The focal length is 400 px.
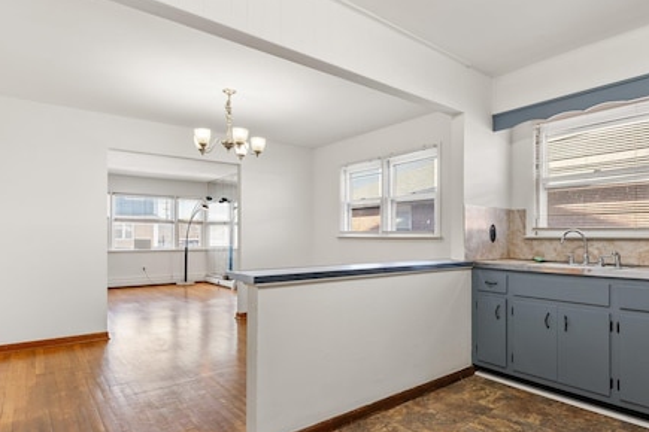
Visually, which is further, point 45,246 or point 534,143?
point 45,246

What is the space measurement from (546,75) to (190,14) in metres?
2.85

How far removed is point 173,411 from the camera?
2.83 metres

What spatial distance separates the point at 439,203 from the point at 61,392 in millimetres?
3866

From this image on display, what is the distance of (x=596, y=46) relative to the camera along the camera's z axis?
3.02 m

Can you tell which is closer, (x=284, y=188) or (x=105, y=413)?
(x=105, y=413)

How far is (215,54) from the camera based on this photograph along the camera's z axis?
3.28 meters

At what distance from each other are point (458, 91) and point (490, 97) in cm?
50

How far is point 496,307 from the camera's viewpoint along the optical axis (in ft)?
10.5

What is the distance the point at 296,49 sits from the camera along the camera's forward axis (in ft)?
7.85

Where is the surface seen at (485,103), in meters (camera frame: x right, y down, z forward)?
(1.51, -1.04, 3.67)

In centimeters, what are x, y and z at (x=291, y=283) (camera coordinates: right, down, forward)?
(-18, 40, 234)

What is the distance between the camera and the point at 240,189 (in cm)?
584

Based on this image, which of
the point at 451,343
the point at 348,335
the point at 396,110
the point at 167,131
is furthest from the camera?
the point at 167,131

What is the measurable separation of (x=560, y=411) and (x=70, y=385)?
12.3 feet

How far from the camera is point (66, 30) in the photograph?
3.05m

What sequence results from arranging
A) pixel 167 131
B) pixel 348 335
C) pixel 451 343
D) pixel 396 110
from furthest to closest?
pixel 167 131 → pixel 396 110 → pixel 451 343 → pixel 348 335

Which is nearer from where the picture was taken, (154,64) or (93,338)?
(154,64)

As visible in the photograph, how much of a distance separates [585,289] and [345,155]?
3849 millimetres

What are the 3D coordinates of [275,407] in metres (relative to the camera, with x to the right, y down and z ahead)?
(-0.27, 1.08, 2.25)

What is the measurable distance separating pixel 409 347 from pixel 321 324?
868mm

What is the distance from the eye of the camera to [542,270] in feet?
9.36

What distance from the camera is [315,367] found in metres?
2.43
